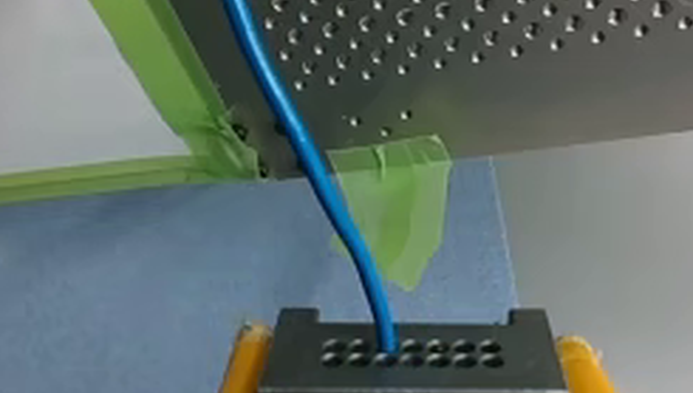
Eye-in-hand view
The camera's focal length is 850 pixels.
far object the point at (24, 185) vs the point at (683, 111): the point at (24, 185)
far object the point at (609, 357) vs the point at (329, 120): the point at (609, 357)
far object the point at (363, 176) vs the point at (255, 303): the point at (255, 303)
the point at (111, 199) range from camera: 67.4 cm
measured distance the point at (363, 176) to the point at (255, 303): 22.2 cm
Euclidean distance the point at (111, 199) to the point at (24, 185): 8.4 cm
